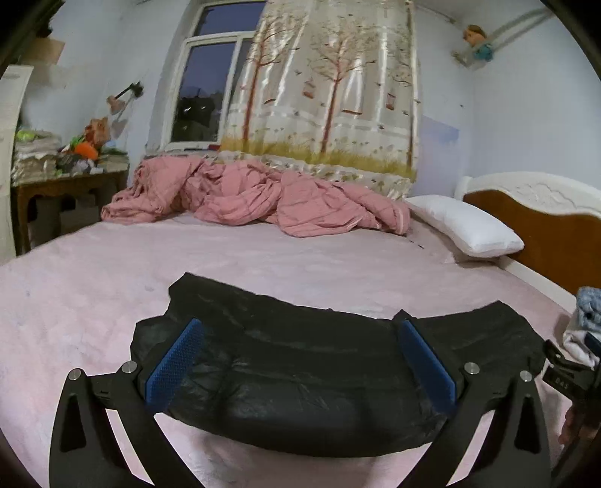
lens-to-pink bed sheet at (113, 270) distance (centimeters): 42.7
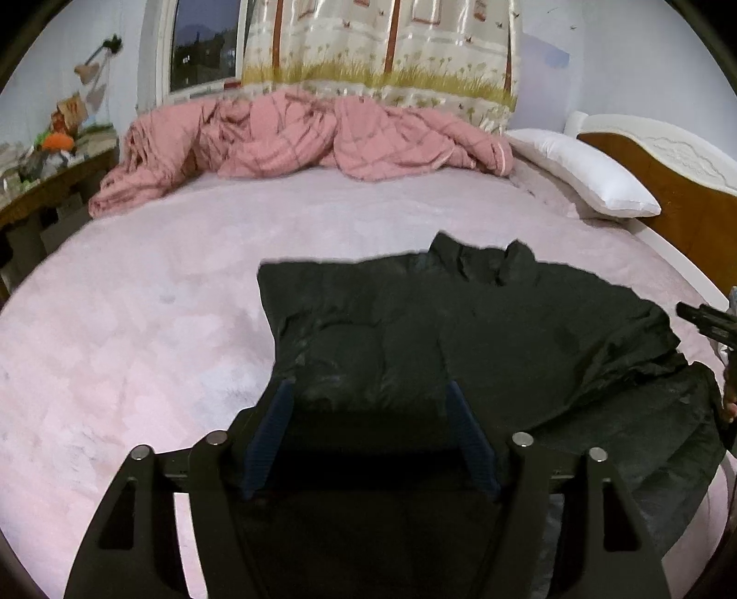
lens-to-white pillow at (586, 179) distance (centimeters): 63.3
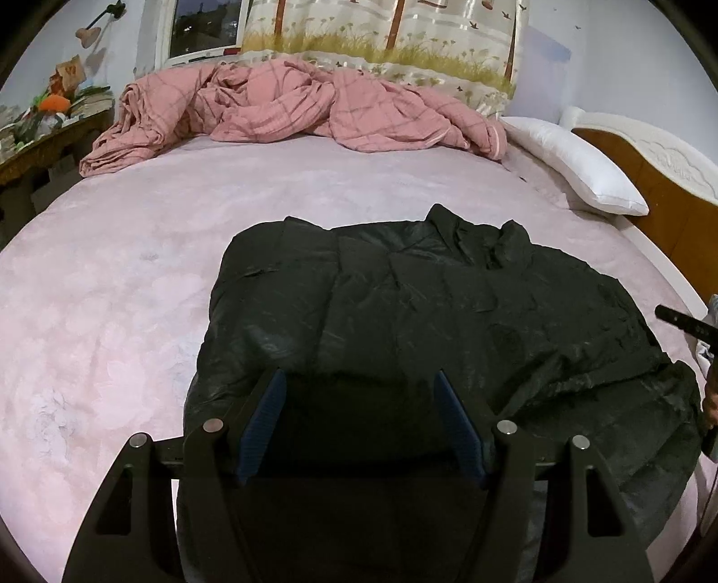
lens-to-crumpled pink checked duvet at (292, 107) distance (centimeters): 68.1
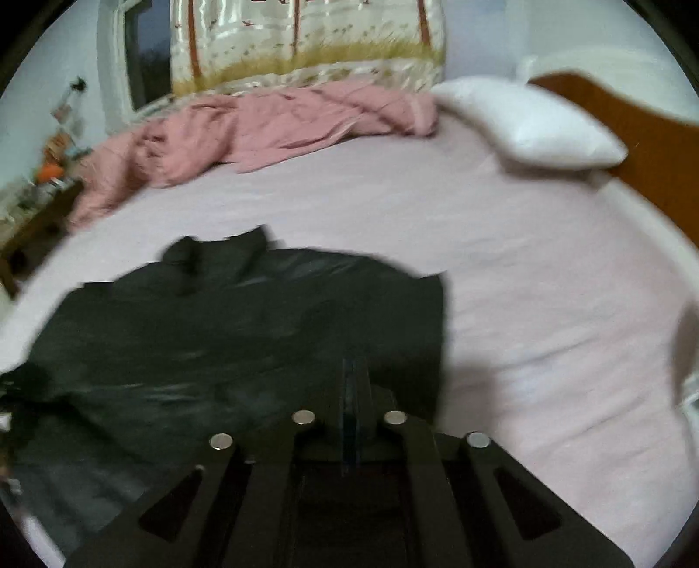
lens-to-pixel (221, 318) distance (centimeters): 24.2
